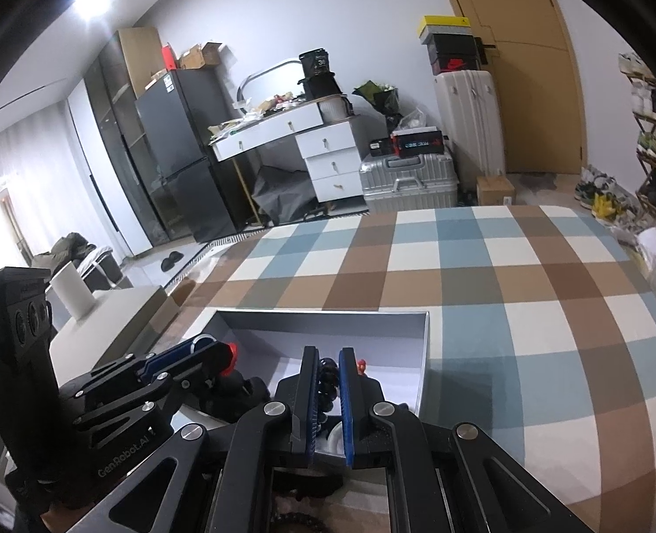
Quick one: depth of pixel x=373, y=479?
around 0.13 m

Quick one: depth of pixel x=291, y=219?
around 1.84 m

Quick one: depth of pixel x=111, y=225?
around 2.43 m

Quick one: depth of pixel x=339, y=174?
around 1.59 m

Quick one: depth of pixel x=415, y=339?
around 0.18 m

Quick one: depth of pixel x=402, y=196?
around 1.27 m

